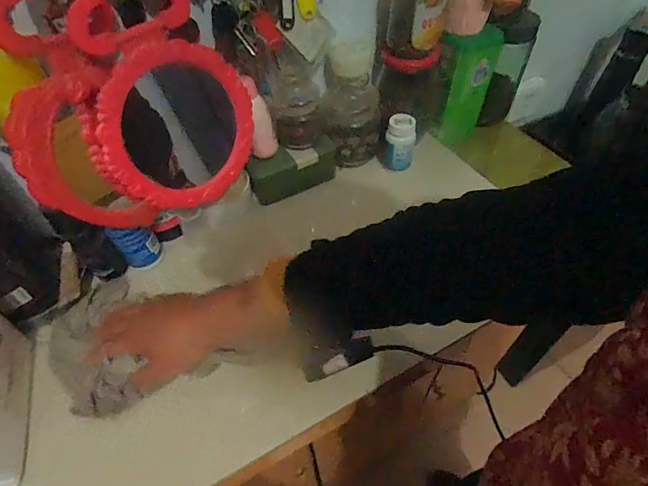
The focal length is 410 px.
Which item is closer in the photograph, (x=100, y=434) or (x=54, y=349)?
(x=100, y=434)

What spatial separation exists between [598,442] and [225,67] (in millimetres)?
478

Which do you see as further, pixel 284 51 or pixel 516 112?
pixel 516 112

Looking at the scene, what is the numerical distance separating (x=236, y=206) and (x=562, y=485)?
0.481 meters

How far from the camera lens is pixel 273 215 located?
612 mm

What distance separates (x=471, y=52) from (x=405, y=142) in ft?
0.511

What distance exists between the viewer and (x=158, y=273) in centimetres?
53.3

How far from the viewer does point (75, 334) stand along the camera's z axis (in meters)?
0.456

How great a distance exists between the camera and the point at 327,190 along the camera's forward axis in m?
0.632

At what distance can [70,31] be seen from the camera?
0.366m

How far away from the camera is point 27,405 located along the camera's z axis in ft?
1.345

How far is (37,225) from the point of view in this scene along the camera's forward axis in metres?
0.472

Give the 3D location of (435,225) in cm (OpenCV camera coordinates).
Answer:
(9.4, -1.5, 34.2)

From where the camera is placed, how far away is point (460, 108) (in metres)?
0.646

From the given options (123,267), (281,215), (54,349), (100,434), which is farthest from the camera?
(281,215)

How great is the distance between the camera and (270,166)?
58.0 centimetres

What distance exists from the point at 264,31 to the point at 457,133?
36.6cm

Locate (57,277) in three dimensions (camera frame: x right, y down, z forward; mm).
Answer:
(-319, 41, 488)

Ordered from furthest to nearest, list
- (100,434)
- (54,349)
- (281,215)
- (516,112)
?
(516,112) > (281,215) > (54,349) > (100,434)

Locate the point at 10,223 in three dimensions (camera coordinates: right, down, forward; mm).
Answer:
(-351, -22, 457)

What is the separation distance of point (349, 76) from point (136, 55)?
269mm

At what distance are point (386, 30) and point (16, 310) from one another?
56.0cm

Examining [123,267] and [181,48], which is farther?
[123,267]
